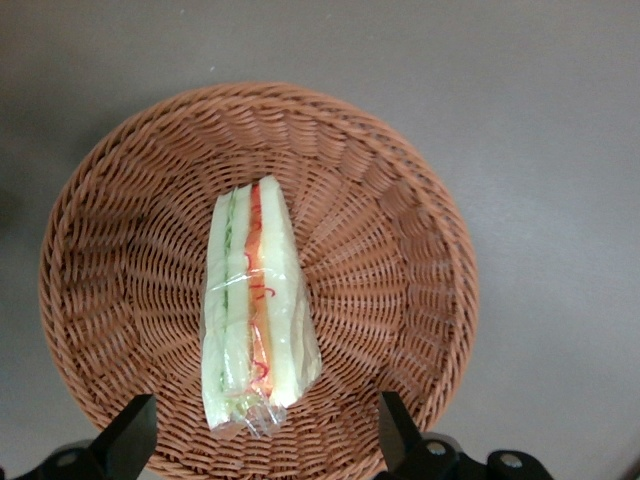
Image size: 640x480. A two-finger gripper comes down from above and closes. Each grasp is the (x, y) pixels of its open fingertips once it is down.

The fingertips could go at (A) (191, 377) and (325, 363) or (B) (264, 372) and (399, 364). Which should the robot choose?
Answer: A

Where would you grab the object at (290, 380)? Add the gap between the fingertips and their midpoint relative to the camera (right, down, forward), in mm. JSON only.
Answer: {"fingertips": [[181, 351], [317, 307]], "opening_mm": 82, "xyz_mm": [-42, 48, 216]}

